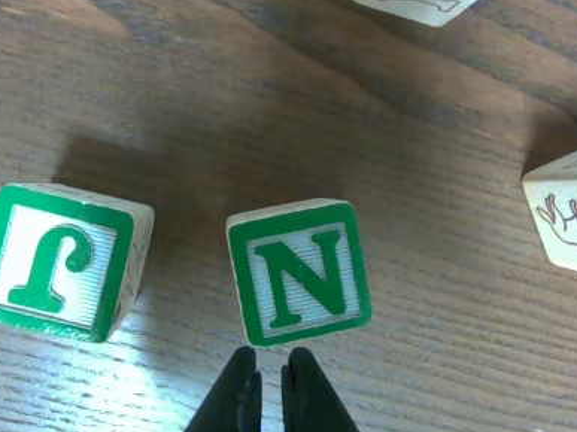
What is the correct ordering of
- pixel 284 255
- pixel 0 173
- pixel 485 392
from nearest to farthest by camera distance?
pixel 284 255 → pixel 0 173 → pixel 485 392

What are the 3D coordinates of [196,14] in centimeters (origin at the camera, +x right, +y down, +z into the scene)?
(-2.6, -5.6, 13.3)

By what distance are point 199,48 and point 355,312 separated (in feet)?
0.271

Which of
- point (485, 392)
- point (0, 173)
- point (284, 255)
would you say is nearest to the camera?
point (284, 255)

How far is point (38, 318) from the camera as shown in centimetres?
10.2

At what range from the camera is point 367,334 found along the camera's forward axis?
14.4cm

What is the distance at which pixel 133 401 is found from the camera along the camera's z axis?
136mm

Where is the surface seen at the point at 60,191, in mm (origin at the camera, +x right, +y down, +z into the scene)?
(-55, -6, 115)

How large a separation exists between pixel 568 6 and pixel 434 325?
0.104 metres

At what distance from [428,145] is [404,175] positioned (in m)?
0.011

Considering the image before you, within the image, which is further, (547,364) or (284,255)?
(547,364)

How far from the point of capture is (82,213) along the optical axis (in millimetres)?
102

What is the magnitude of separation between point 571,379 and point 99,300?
14.1 centimetres

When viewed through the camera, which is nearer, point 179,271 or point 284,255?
point 284,255

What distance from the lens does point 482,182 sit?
5.74 inches

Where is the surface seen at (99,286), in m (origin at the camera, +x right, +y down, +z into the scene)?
(-0.041, 0.015, 0.103)

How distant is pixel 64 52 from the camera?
0.129 metres

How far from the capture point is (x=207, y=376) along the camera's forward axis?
5.46 inches

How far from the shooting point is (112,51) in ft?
0.428

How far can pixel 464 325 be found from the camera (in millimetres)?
148

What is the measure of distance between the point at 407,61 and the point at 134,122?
80 mm

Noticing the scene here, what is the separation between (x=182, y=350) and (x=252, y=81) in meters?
0.079
